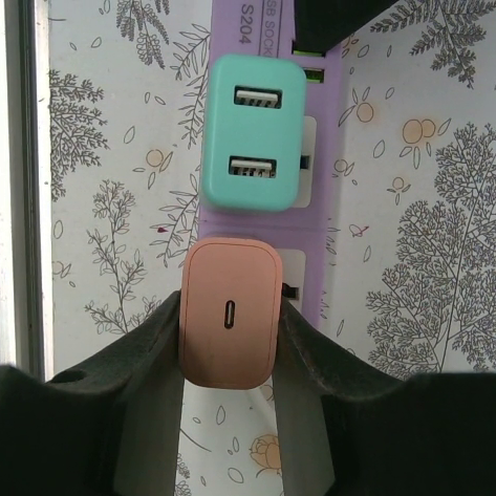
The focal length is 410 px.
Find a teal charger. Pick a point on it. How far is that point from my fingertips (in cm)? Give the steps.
Where the fingertips would meet: at (229, 303), depth: about 14.9 cm
Teal charger: at (256, 100), depth: about 10.7 cm
Ahead = object depth - fingertip depth = 10.7 - 14.9 = -4.2 cm
Right of the fingertips: about 0.8 cm
Down from the fingertips: about -5.8 cm
Distance = sqrt(ahead^2 + right^2 + down^2) = sqrt((-4.2)^2 + 0.8^2 + (-5.8)^2) = 7.2 cm
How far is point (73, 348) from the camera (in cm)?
18.2
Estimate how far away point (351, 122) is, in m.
0.186
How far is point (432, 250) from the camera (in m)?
0.195
